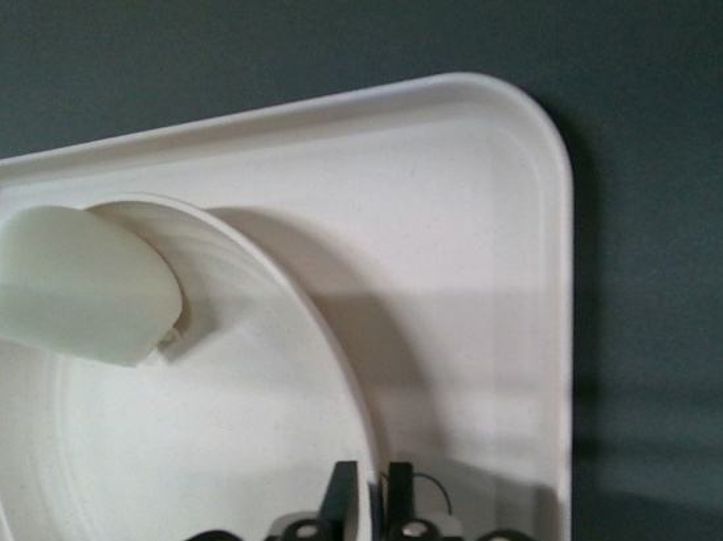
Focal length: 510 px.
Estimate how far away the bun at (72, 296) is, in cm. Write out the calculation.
Actual span ≈ 4.9 cm
Edge pixels: (60, 352), (91, 213)
Apparent span = √((91 - 60)² + (352 - 213)²) = 142 px
Depth = focal length × actual span / apparent span = 510 × 4.9 / 142 = 17.6 cm
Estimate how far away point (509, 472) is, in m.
0.154
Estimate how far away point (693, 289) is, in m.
0.132
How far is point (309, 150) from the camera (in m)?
0.175
